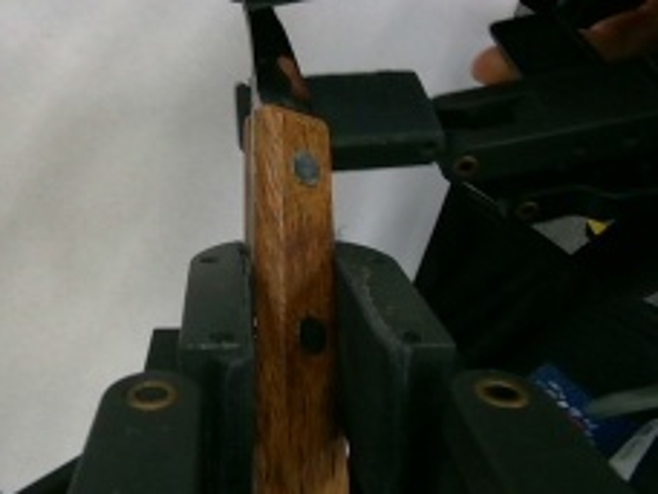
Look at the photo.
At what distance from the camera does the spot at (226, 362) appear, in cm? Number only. 7.0
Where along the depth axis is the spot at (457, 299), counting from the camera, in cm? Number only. 25.2
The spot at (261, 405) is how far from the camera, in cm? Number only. 8.4
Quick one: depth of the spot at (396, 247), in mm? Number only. 236
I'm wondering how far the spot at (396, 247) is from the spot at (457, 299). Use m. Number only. 0.036
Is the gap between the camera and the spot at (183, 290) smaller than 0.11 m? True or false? false
